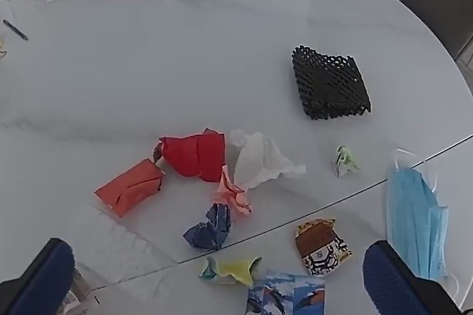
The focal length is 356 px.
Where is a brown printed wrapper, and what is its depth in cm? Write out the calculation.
Position in the image: (322, 246)
Opposite edges: (300, 256), (339, 237)
Span in pixels = √((339 − 300)² + (256 − 237)²) = 43 px
Real span ≈ 4.5 cm
Distance from the camera = focal length × real span / span in pixels = 356 × 4.5 / 43 = 37.3 cm
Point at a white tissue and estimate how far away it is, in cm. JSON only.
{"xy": [260, 157], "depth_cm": 41.5}
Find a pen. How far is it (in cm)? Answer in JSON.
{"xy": [14, 29], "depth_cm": 64.6}
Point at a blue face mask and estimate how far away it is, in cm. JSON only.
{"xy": [417, 222], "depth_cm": 34.5}
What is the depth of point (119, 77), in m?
0.541
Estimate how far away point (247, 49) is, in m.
0.581
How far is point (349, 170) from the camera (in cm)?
43.2
